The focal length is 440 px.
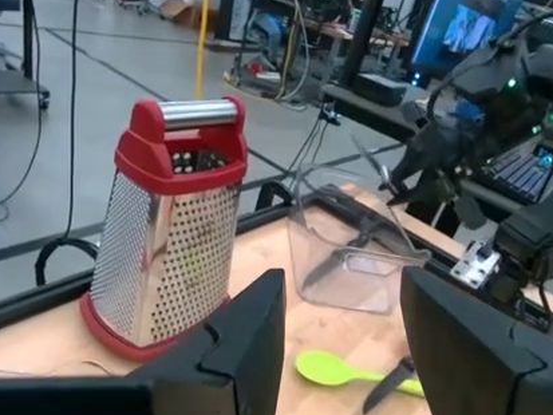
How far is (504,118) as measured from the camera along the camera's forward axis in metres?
0.468

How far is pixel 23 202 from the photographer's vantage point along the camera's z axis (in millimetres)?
2032

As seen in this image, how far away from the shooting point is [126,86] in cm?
382.8

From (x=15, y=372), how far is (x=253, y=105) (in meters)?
4.311

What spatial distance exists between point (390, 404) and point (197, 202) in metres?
0.302

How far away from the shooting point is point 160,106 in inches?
14.09

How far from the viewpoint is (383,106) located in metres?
1.139

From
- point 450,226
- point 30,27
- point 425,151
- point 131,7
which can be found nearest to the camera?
point 425,151

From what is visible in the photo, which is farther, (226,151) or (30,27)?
(30,27)

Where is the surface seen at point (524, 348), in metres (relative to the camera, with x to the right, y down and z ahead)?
(0.037, 0.021, 0.062)

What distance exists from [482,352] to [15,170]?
2577mm

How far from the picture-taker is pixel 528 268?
65.7 cm

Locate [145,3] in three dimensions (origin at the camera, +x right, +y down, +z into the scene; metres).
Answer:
(-1.762, -2.758, 5.909)

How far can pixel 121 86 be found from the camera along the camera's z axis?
148.91 inches

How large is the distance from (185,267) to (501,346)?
376 mm

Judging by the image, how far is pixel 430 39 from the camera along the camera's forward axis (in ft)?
3.232

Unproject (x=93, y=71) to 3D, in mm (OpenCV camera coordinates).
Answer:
(-1630, -1214, 3936)

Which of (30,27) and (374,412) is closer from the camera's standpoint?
(374,412)

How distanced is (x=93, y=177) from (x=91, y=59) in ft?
7.642

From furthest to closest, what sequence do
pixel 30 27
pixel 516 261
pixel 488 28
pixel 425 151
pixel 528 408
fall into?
pixel 30 27 → pixel 488 28 → pixel 516 261 → pixel 425 151 → pixel 528 408

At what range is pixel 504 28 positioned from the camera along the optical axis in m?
1.350

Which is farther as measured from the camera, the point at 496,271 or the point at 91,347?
the point at 496,271

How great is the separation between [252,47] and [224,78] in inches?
27.95
